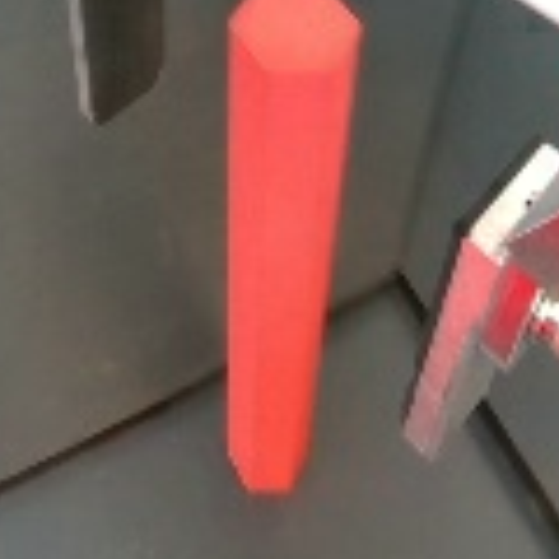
The distance from the camera to pixel (109, 235) comes out to 11 inches.
The photo places pixel (72, 90) at a depth of 11 inches.
Pixel (244, 468) is at a depth of 11 inches.
In this image, the depth of pixel (472, 123) is roughly 13 inches.
Relative to the camera, pixel (505, 505) sits at a depth of 12 inches.
Seen from the camera, pixel (90, 258) lies at a depth of 11 inches.
In camera coordinates, pixel (281, 538) has a depth of 11 inches.
Measured point to point, pixel (281, 538) and pixel (505, 505) are 4 inches apart.
